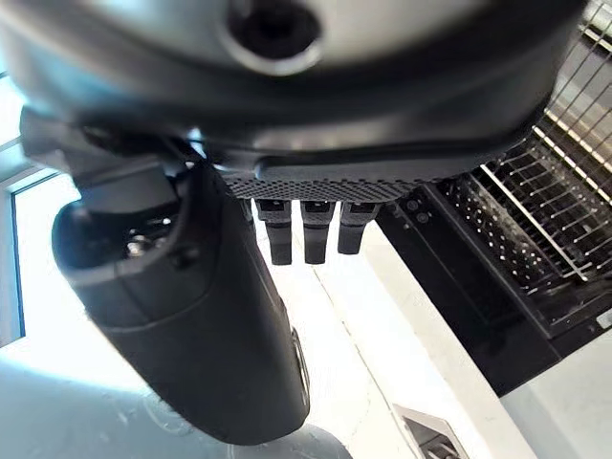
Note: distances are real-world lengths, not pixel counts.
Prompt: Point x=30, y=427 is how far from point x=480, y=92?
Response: About 0.137 m apart.

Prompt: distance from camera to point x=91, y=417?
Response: 0.088 m, roughly.

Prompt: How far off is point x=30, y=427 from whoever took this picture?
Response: Approximately 0.081 m.

